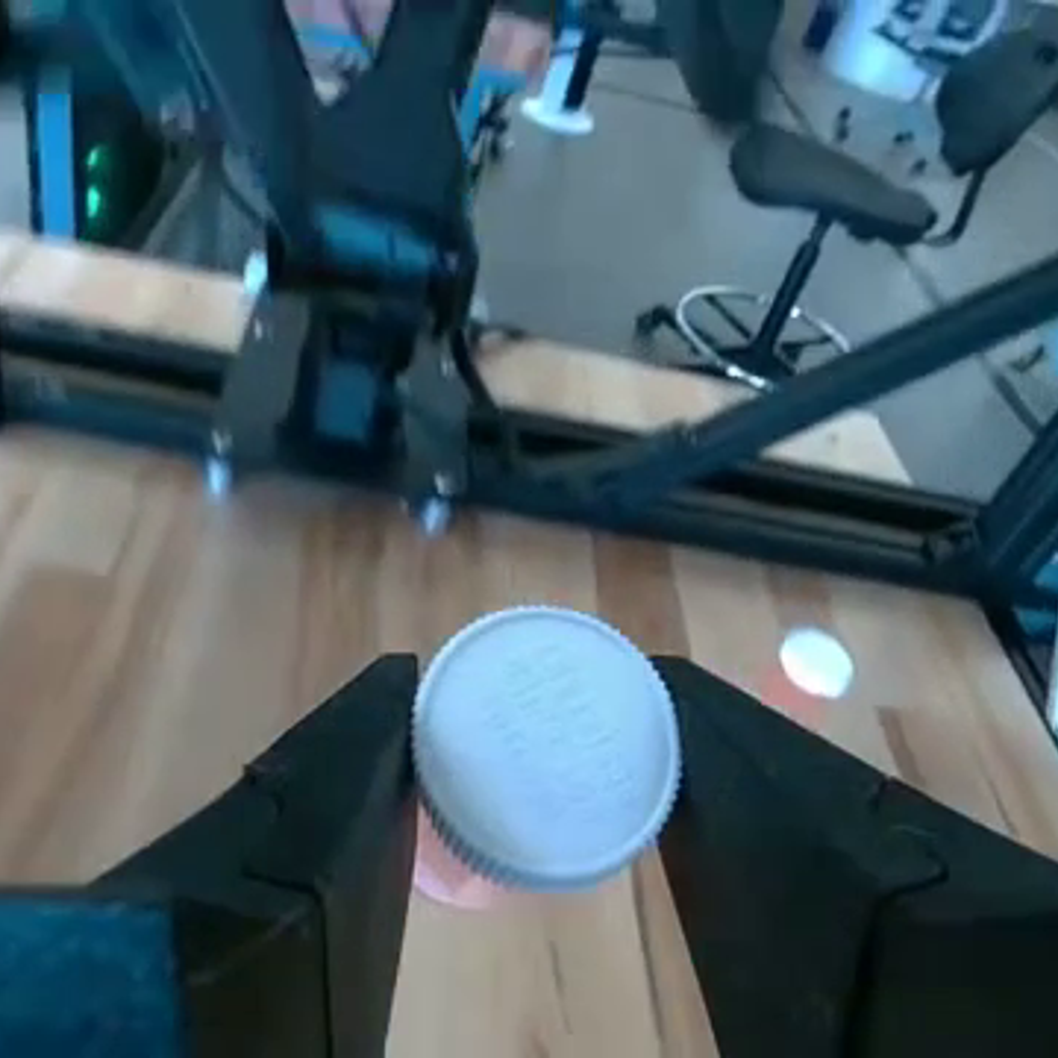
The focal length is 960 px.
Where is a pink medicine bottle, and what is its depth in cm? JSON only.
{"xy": [545, 753], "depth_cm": 8.9}
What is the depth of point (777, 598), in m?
0.493
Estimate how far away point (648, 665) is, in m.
0.094
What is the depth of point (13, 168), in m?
2.368
